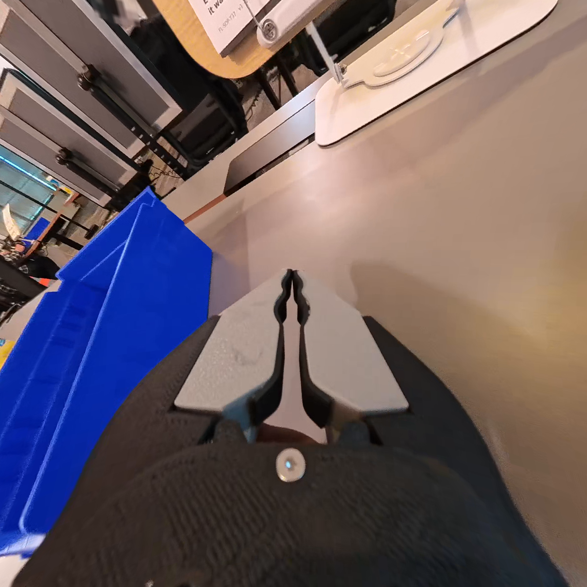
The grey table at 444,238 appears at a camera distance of 6.6 in.
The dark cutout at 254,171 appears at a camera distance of 15.2 in.
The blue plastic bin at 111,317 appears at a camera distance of 6.9 in.
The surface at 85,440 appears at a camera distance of 5.3 in.
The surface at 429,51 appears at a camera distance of 10.2 in.
